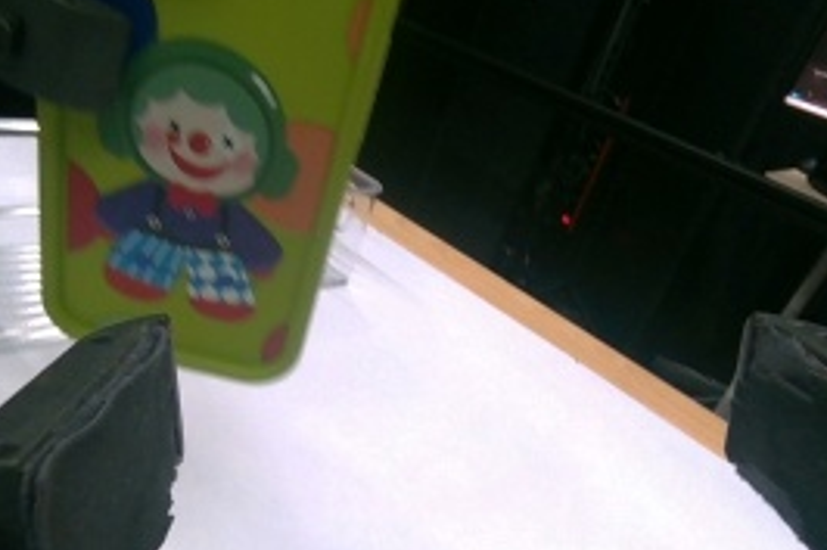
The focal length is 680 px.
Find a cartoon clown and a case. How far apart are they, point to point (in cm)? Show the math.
Cartoon clown: at (194, 122), depth ≈ 15.9 cm
Case: at (194, 172), depth ≈ 16.7 cm
Difference in the image plane ≈ 1.1 cm
Depth difference = 16.7 - 15.9 = 0.8 cm
Distance = √(difference in the image plane² + depth difference²) = √(1.1² + 0.8²) = 1.4 cm
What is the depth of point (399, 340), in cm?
43.0
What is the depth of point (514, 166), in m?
1.637
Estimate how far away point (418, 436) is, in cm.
35.1
